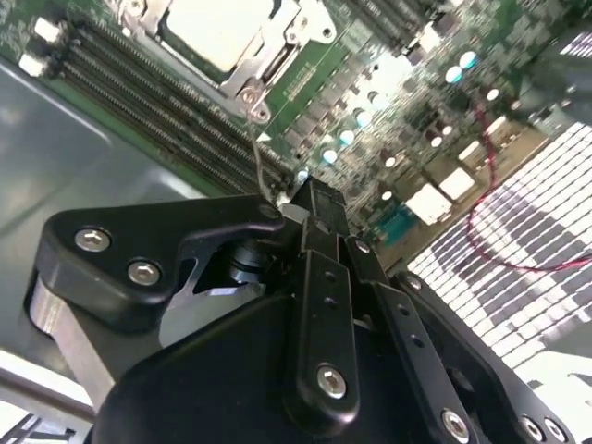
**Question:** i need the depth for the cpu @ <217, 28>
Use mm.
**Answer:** Roughly 184mm.

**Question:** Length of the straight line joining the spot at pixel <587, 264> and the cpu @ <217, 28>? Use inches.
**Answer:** My estimate is 10.0in.

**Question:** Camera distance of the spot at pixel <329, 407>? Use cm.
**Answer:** 6.0cm, roughly.

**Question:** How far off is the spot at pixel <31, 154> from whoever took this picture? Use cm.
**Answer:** I'd estimate 21.5cm.

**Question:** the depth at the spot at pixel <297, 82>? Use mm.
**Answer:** About 205mm.

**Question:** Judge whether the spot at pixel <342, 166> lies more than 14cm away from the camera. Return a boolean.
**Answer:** True

